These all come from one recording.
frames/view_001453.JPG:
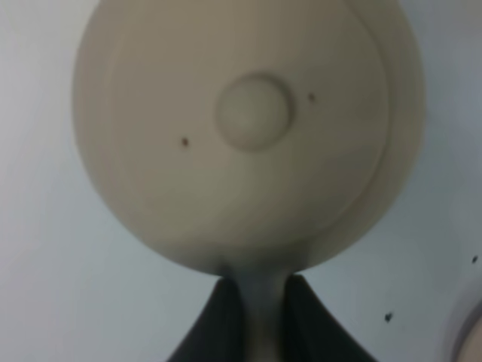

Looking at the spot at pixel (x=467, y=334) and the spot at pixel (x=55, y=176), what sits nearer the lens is the spot at pixel (x=55, y=176).
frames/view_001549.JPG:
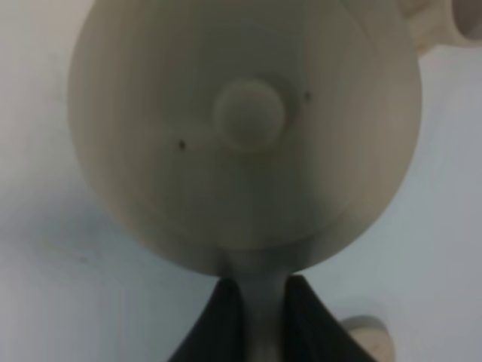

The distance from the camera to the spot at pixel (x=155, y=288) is 21.3 centimeters.
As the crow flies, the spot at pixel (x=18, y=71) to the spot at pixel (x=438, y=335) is 36.1 centimeters.
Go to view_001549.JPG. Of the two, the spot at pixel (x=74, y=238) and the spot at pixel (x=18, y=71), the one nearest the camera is the spot at pixel (x=18, y=71).
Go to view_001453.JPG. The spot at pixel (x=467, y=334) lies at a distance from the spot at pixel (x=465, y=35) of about 17.1 centimeters.
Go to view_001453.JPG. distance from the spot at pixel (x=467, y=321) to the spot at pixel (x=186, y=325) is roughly 16.9 centimeters
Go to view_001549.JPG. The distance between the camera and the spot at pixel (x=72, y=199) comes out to 17.7 centimeters.
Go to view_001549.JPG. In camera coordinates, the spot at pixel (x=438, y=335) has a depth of 37.3 centimeters.
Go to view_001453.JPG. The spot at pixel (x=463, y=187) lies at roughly 25.0 centimeters from the camera.
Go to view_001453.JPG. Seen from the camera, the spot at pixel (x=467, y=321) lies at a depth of 27.6 centimeters.
